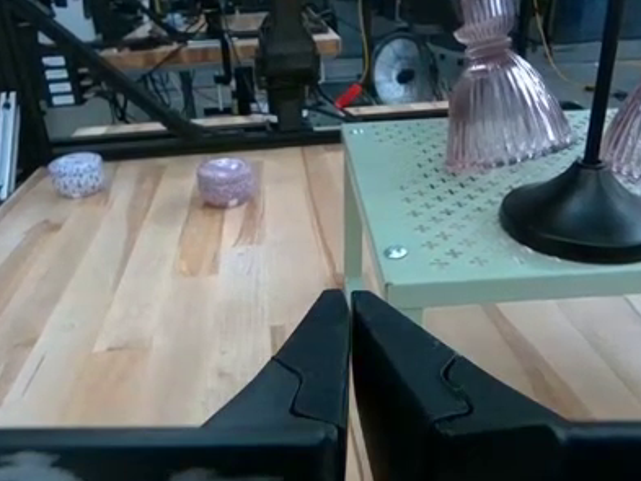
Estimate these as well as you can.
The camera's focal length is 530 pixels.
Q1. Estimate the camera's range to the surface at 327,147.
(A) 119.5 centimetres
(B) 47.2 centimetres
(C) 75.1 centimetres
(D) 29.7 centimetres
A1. C

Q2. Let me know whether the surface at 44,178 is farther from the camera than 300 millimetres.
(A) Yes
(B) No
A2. A

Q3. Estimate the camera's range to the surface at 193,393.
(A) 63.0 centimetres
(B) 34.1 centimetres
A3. B

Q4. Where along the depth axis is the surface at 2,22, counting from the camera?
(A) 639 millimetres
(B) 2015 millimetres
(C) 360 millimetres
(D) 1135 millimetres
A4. A

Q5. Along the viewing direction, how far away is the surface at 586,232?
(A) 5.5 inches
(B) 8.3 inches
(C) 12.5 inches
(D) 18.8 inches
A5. B

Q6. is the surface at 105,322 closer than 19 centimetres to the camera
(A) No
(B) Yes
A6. A

